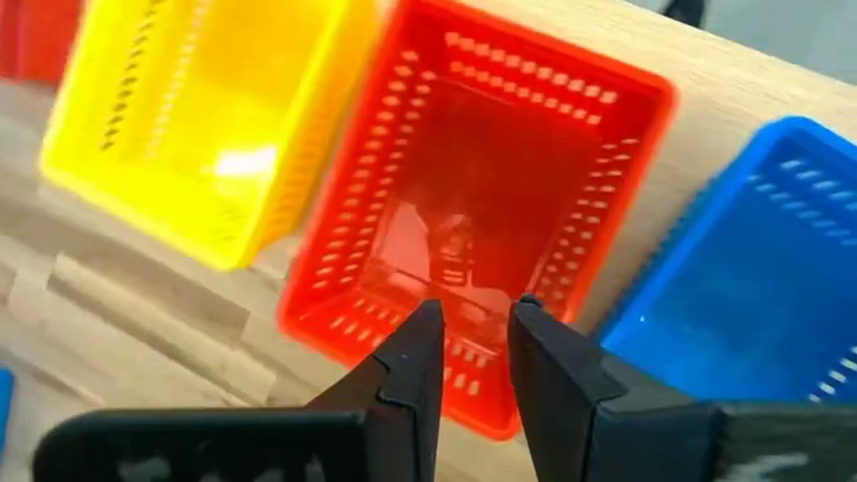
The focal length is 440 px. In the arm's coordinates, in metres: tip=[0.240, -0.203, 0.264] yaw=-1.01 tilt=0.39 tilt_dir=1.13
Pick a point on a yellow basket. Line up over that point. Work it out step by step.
Yellow basket: at (206, 87)
Going straight down, the gripper lands at: (507, 271)
Gap right in the image: about -0.174 m
Gap up in the image: about 0.105 m
Image right, in the arm's axes = (cos(yaw), sin(yaw)) = (cos(-1.01), sin(-1.01)) = (0.532, -0.847)
Image up, in the arm's axes = (-sin(yaw), cos(yaw)) = (0.847, 0.532)
Move = gap right * image right + gap up * image up = -0.174 * (0.532, -0.847) + 0.105 * (0.847, 0.532) = (-0.004, 0.203) m
Goal = tip + move = (0.240, -0.203) + (-0.004, 0.203) = (0.236, 0.000) m
Length of the move = sqrt((-0.004)^2 + 0.203^2) = 0.203 m
Lined up before moving (within 0.02 m)? 0.203 >= 0.02, so no
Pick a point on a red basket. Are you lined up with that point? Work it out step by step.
Red basket: at (506, 129)
Going straight down, the gripper lands at: (507, 271)
Gap right in the image: about -0.001 m
Gap up in the image: about 0.074 m
Image right, in the arm's axes = (cos(yaw), sin(yaw)) = (cos(-1.01), sin(-1.01)) = (0.532, -0.847)
Image up, in the arm's axes = (-sin(yaw), cos(yaw)) = (0.847, 0.532)
Move = gap right * image right + gap up * image up = -0.001 * (0.532, -0.847) + 0.074 * (0.847, 0.532) = (0.062, 0.040) m
Goal = tip + move = (0.240, -0.203) + (0.062, 0.040) = (0.302, -0.163) m
Length of the move = sqrt(0.062^2 + 0.040^2) = 0.074 m
Lined up (within 0.02 m)? 0.074 >= 0.02, so no
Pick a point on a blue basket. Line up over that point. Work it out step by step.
Blue basket: at (733, 316)
Going straight down, the gripper lands at: (507, 271)
Gap right in the image: about 0.111 m
Gap up in the image: about -0.021 m
Image right, in the arm's axes = (cos(yaw), sin(yaw)) = (cos(-1.01), sin(-1.01)) = (0.532, -0.847)
Image up, in the arm's axes = (-sin(yaw), cos(yaw)) = (0.847, 0.532)
Move = gap right * image right + gap up * image up = 0.111 * (0.532, -0.847) + (-0.021) * (0.847, 0.532) = (0.041, -0.105) m
Goal = tip + move = (0.240, -0.203) + (0.041, -0.105) = (0.281, -0.308) m
Length of the move = sqrt(0.041^2 + (-0.105)^2) = 0.113 m
Lined up before moving (within 0.02 m)? 0.113 >= 0.02, so no
